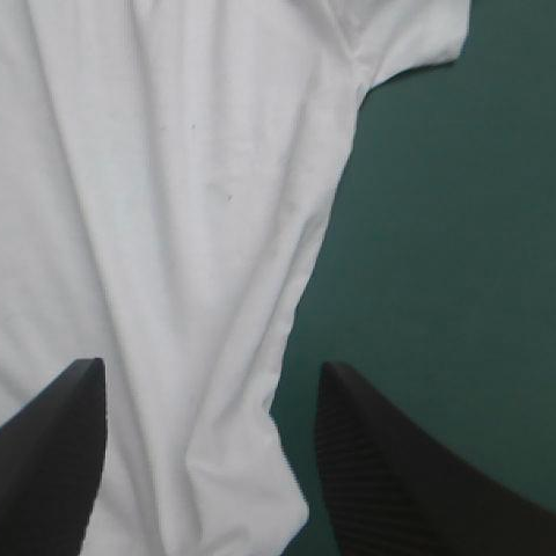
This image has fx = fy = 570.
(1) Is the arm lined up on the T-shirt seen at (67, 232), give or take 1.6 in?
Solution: no
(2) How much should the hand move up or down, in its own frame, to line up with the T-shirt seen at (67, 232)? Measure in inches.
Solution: 1.7 in down
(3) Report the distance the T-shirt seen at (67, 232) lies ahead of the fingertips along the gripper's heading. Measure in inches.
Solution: 9.2 in
